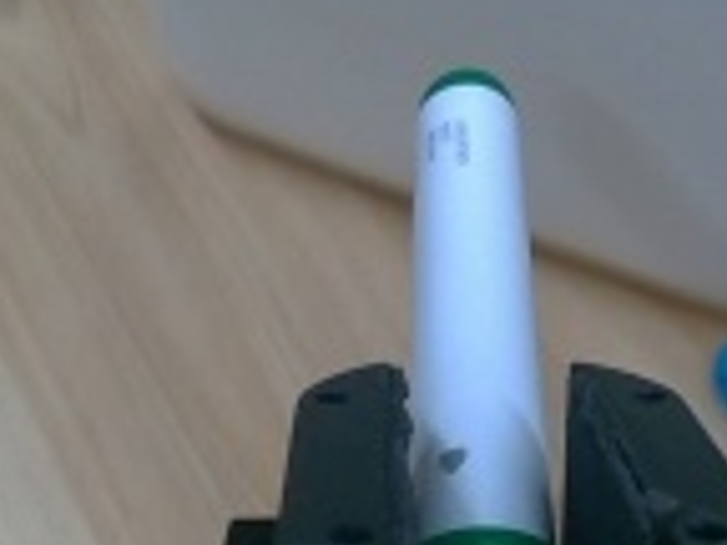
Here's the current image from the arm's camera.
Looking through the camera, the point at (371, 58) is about 23 cm away.
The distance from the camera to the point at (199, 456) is 23 cm.
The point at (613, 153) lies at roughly 22 cm from the camera.
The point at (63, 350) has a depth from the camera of 25 cm.
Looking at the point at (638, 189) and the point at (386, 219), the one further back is the point at (386, 219).
